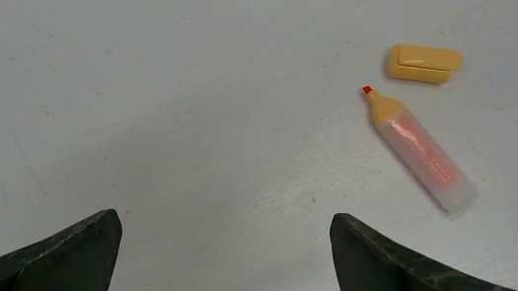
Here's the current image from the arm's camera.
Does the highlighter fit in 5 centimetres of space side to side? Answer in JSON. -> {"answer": true}
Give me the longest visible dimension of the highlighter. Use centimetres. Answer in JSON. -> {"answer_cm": 10.3}
